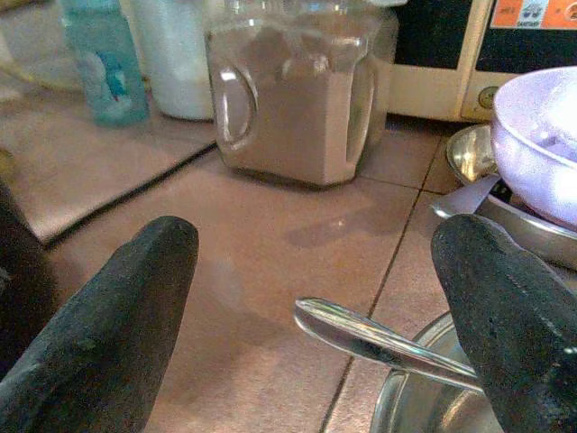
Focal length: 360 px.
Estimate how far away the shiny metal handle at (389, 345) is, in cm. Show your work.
Actual span: about 1.1 cm
Opposite edges: (381, 363), (395, 333)
Span in pixels = sqrt((395 - 381)^2 + (363 - 333)^2) = 33 px
Distance from the camera = focal length * actual span / span in pixels = 360 * 1.1 / 33 = 12.0 cm
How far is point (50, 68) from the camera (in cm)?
49.1
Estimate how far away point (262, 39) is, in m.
0.22
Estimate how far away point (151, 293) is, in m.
0.07
